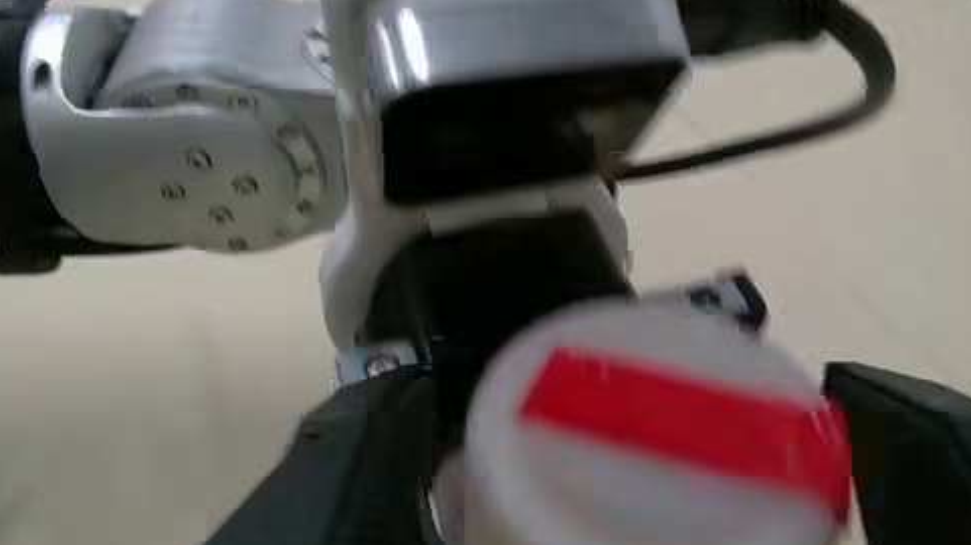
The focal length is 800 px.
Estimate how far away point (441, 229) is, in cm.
13.7
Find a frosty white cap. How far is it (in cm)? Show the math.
Position in the image: (657, 457)
Edges: (467, 497), (842, 518)
Size in pixels = √((842 - 467)² + (518 - 497)²) = 376 px
True size ≈ 3.8 cm
Depth = focal length · true size / size in pixels = 800 · 3.8 / 376 = 8.1 cm
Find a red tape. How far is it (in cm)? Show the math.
Position in the image: (756, 437)
Edges: (543, 370), (847, 466)
Size in pixels = √((847 - 543)² + (466 - 370)²) = 319 px
True size ≈ 3.4 cm
Depth = focal length · true size / size in pixels = 800 · 3.4 / 319 = 8.5 cm
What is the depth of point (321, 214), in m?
0.21
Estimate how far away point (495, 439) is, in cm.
8.3
